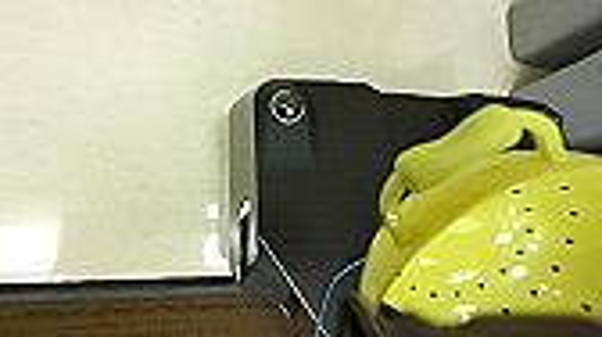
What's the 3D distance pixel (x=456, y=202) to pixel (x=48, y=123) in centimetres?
85.8

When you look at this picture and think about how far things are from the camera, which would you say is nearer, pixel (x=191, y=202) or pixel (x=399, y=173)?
pixel (x=399, y=173)

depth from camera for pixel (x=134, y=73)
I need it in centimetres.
78.2

